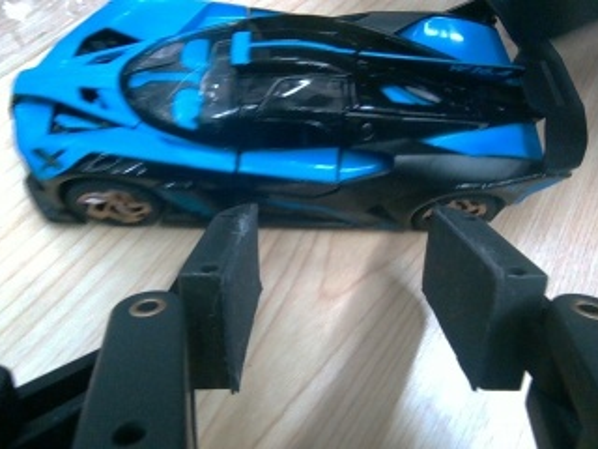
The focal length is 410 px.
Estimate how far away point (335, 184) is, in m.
0.091
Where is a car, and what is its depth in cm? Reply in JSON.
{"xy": [197, 107], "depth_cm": 9.0}
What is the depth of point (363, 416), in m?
0.097
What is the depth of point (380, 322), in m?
0.108
